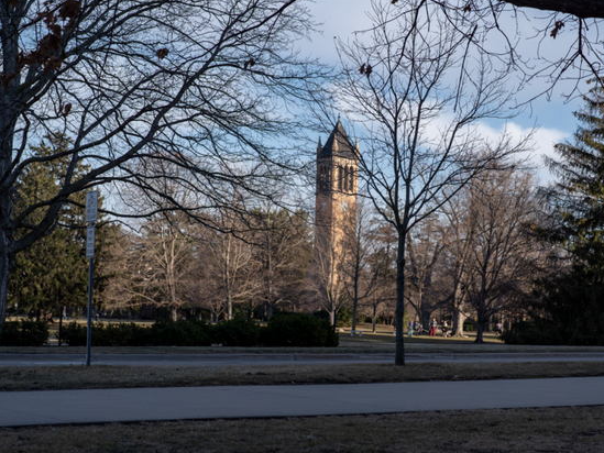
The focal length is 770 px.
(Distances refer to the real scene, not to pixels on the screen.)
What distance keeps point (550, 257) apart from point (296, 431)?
120 feet

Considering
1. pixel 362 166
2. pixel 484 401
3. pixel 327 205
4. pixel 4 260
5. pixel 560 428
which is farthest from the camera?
pixel 327 205

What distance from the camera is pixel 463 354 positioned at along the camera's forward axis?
19872 millimetres

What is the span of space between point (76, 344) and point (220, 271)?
1187 inches

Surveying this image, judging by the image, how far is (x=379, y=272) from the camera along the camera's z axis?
179 ft

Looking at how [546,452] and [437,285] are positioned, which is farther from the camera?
[437,285]

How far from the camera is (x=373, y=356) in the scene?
18932mm

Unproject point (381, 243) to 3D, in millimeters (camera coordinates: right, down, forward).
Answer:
(5717, 1232, 55423)

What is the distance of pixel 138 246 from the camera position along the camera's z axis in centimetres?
5243

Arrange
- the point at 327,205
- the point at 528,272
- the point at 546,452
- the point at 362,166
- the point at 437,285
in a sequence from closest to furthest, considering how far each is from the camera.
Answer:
the point at 546,452
the point at 362,166
the point at 327,205
the point at 528,272
the point at 437,285

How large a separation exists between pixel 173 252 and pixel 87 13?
110 ft

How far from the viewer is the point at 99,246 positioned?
47951 mm

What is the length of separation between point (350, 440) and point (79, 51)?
530 inches

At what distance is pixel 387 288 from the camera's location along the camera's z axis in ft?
190

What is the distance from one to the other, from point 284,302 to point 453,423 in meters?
63.3

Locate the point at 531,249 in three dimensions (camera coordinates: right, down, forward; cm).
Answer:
(1288, 127, 4277)

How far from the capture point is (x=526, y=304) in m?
39.4

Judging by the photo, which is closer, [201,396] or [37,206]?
[201,396]

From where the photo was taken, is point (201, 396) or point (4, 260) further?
point (4, 260)

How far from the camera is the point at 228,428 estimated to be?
22.4ft

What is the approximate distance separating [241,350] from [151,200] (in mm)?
5102

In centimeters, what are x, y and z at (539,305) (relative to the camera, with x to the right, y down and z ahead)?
(1210, 401, 3887)

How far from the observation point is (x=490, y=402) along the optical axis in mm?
9236
